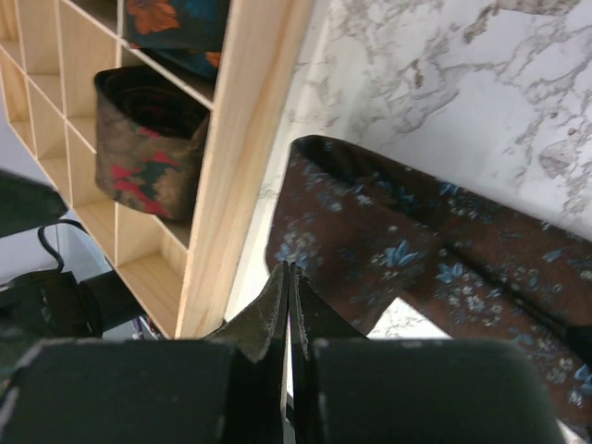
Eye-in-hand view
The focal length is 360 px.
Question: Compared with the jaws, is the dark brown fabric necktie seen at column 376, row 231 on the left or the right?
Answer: Right

